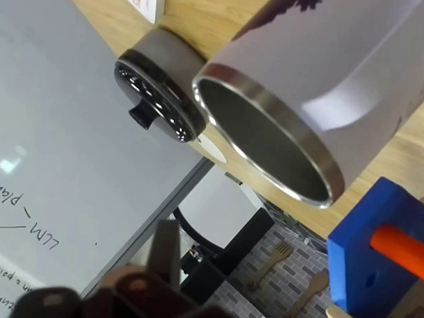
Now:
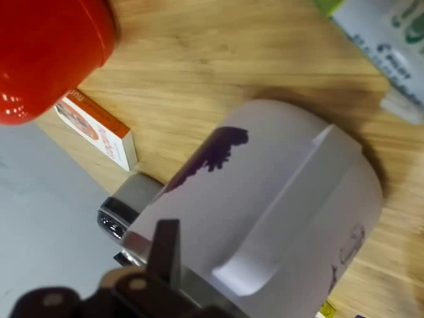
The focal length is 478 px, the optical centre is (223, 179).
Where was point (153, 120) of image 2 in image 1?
out of view
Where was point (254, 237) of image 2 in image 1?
[363, 71]
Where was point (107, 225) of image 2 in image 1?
[126, 78]
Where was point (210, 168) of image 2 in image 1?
[302, 8]
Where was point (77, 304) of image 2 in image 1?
on the gripper
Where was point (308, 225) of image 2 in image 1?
[411, 66]
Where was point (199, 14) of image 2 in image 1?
out of view
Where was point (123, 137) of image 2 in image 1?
out of view
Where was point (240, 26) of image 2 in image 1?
out of view
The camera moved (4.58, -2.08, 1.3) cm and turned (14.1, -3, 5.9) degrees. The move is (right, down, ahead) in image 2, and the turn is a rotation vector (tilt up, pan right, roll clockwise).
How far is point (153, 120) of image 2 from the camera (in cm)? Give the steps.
Same point in image 1: out of view, so can't triangulate
Depth ≈ 36.8 cm
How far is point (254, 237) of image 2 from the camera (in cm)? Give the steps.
Same point in image 1: (363, 71)
Lens distortion: small
Corrected for the turn = (363, 71) rotated by (-14.1, 3, -5.9) degrees = (381, 175)
Disparity in x = 381 - 254 = 127 px
Pixels from centre = 381 - 223 = 158 px
Depth = (focal length × move right - pixels from centre × move ahead) / disparity = (478 × 4.58 - 158 × 1.3) / 127 = (2189.24 - 205.4) / 127 = 1983.84 / 127 = 15.6 cm
